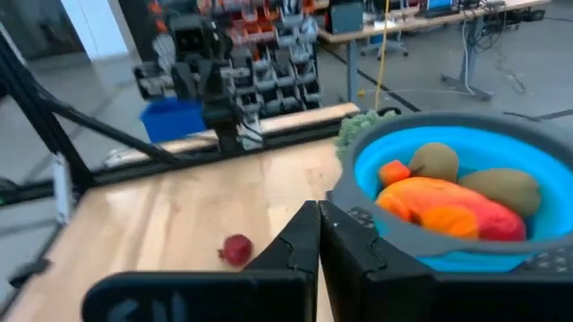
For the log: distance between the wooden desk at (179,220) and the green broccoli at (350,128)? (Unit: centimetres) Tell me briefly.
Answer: I get 37.1 cm.
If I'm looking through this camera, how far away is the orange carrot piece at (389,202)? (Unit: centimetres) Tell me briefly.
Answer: Somewhere near 27.6 cm.
